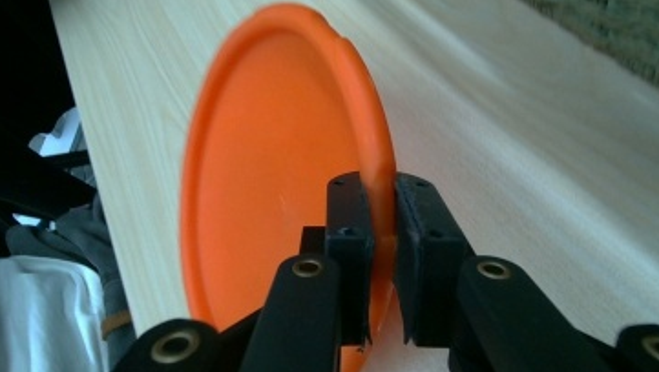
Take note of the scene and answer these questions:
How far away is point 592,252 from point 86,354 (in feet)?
1.178

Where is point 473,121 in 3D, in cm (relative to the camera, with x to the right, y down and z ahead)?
(5.8, -2.6, 15.8)

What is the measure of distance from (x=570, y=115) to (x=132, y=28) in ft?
1.049

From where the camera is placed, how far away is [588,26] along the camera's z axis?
5.37 inches

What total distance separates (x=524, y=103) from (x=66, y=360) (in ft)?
1.191

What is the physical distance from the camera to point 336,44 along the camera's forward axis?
124 mm

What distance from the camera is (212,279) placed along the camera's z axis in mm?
195

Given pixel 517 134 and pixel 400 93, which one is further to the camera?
pixel 400 93

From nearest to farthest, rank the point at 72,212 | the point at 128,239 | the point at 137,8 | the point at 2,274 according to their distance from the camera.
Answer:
the point at 128,239, the point at 137,8, the point at 2,274, the point at 72,212

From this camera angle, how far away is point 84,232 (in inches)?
15.77

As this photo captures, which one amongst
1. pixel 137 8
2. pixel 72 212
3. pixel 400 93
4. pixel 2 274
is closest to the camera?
pixel 400 93

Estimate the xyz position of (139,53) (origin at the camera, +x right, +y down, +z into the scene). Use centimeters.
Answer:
(-14.4, -10.1, 29.9)

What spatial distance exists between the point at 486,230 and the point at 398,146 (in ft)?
0.168

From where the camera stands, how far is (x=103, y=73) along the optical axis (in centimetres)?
31.8

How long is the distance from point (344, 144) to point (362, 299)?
0.089 meters

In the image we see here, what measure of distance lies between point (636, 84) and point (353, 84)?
0.336 feet

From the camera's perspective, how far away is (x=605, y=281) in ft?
0.404

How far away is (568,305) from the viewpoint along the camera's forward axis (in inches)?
4.96

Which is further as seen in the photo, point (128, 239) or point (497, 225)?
point (128, 239)

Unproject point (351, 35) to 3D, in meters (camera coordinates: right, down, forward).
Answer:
(0.011, -0.078, 0.203)

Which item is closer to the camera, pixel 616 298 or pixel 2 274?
pixel 616 298

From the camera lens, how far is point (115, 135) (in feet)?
0.926

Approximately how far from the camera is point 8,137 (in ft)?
1.574
